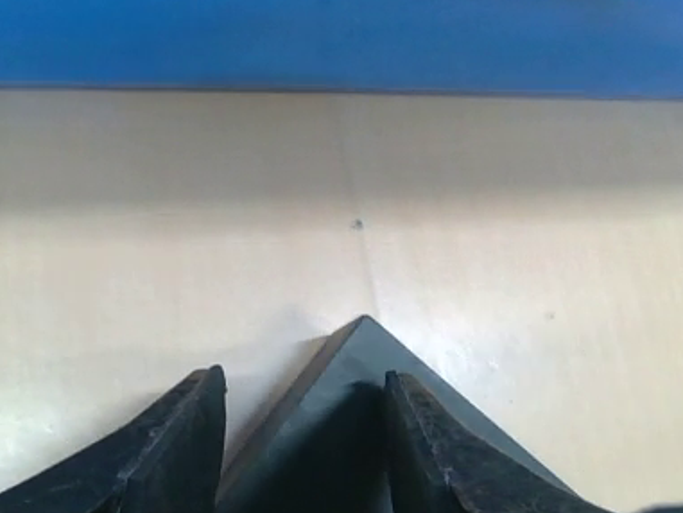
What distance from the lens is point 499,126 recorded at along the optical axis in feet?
0.67

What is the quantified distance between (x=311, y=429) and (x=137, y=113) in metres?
0.09

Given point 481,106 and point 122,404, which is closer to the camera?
point 122,404

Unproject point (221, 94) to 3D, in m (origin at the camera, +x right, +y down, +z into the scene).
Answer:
(-0.030, -0.040, 0.179)

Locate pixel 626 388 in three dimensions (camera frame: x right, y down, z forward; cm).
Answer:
(8.0, 3.7, 19.4)

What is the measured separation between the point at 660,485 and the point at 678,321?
1.90 inches

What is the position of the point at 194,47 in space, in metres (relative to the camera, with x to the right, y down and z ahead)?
(-0.031, -0.044, 0.151)

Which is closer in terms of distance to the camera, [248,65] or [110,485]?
[110,485]

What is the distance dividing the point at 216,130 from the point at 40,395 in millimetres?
75

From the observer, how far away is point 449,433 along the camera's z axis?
0.338 ft

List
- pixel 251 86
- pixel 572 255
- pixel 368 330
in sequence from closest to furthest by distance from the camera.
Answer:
1. pixel 368 330
2. pixel 251 86
3. pixel 572 255

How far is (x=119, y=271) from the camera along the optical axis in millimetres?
158

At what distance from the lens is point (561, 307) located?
0.19 m

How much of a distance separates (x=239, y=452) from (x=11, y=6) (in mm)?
98

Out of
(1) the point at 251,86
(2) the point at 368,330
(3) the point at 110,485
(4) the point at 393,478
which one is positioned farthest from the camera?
(1) the point at 251,86

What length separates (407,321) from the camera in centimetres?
17.8

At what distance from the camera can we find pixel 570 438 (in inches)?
7.25

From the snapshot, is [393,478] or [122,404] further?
[122,404]

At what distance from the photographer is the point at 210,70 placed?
16.3 centimetres

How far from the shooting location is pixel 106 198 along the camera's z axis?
6.38 inches

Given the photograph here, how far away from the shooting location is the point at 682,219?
217mm

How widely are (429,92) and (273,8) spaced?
68 mm

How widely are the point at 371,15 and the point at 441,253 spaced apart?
0.07 metres
